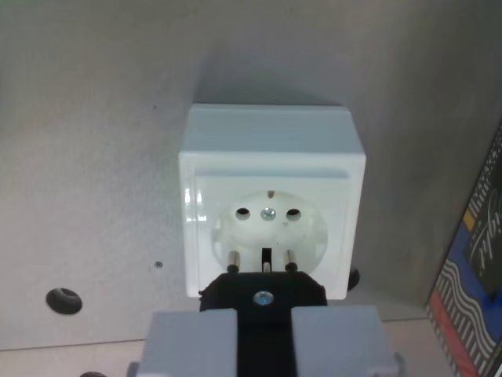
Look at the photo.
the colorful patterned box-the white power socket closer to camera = the white power socket
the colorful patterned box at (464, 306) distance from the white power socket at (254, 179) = 113 millimetres
